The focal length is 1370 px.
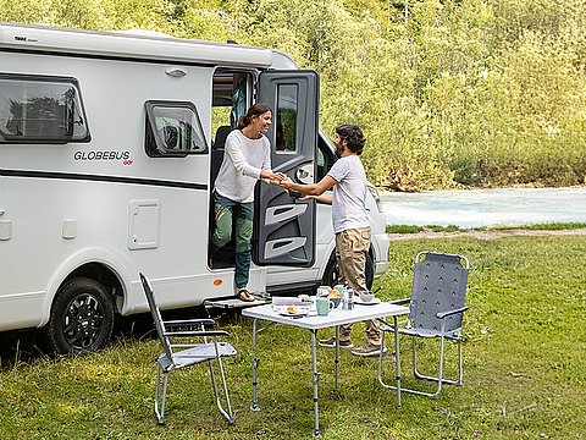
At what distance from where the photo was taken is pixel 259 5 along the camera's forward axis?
73.4 ft

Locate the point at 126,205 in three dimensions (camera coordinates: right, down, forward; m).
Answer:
(-0.91, -0.08, 7.54)

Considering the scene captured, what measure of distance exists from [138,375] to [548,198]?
13929 millimetres

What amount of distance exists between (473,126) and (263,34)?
12.1ft

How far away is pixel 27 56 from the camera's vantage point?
7.01 metres

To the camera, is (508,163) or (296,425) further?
(508,163)

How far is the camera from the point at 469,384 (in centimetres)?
721

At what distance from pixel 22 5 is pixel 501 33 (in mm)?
8407

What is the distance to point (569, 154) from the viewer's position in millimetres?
22200

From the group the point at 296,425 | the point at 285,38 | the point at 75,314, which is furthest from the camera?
the point at 285,38

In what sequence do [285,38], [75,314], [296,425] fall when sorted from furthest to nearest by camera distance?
[285,38], [75,314], [296,425]

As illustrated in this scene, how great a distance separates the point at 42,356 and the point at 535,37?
17.3 m

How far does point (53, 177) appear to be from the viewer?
714 cm

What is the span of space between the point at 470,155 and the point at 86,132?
15.2 m

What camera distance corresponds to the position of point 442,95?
22.3 m

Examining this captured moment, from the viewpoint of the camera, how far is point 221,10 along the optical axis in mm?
23479

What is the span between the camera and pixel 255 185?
27.6 ft

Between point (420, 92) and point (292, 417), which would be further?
point (420, 92)

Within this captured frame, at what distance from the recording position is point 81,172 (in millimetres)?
7278

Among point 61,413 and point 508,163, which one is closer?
point 61,413

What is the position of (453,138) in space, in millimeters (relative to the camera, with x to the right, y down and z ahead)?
(2552, -1290, 21690)

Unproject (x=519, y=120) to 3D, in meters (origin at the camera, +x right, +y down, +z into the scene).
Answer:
(3.75, -1.65, 22.55)

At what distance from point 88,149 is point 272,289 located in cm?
197
